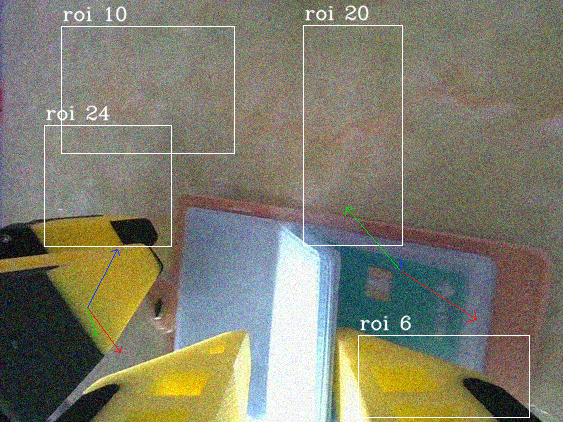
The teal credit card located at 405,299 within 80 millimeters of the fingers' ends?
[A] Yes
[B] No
A
